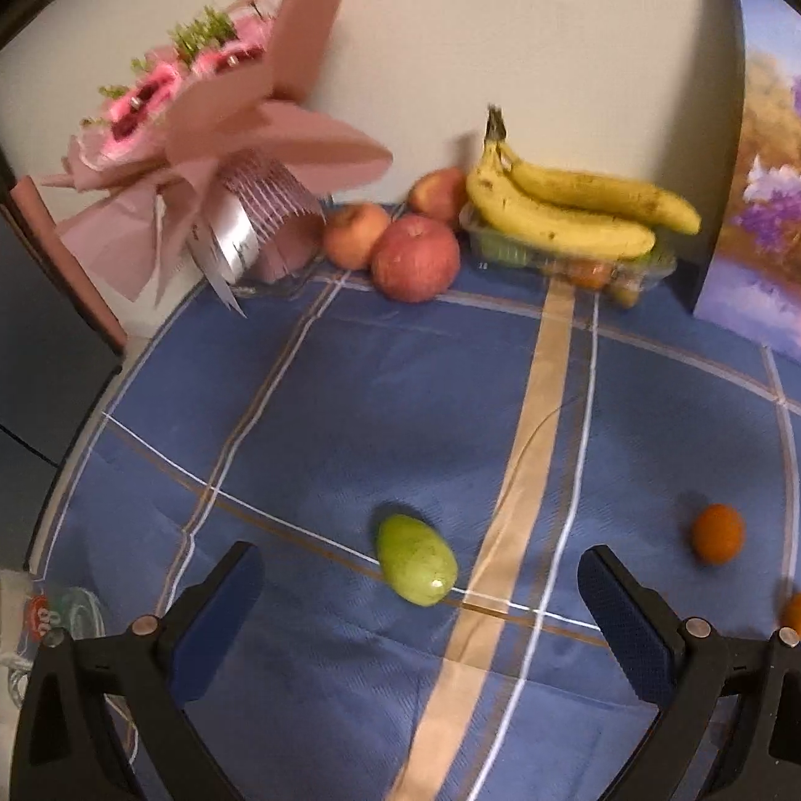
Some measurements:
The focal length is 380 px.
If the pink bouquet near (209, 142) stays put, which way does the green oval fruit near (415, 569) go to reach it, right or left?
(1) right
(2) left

(2)

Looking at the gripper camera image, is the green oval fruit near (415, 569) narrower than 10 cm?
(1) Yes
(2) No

(1)

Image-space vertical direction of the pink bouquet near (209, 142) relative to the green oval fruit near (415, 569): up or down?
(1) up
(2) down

(1)

